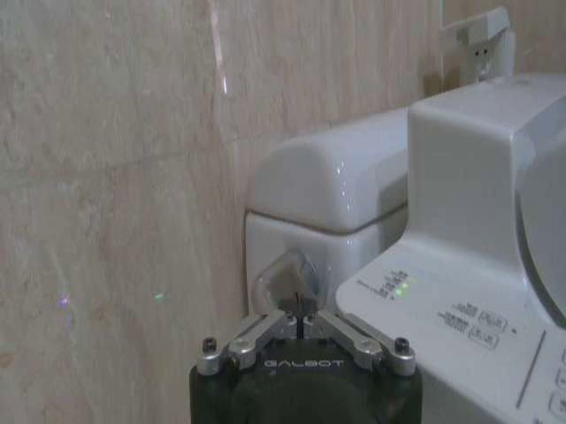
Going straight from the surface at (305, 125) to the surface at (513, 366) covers 36.7 cm.
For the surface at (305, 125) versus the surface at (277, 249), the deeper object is the surface at (305, 125).
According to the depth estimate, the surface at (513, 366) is 13.6 cm from the camera.
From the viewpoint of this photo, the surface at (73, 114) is 26.2 cm away.
